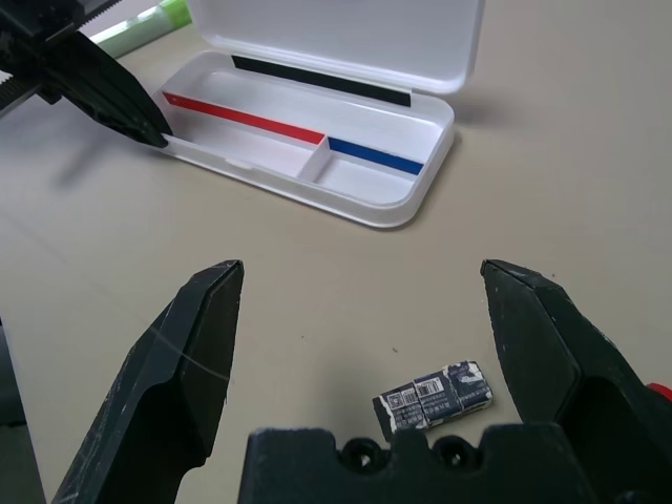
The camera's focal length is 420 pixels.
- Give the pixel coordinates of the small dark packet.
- column 435, row 395
